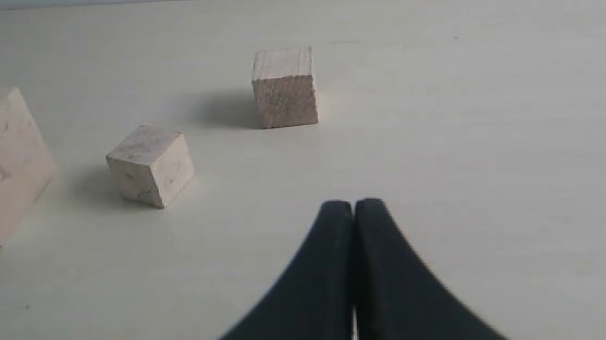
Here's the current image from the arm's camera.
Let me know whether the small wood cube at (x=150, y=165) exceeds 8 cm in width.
no

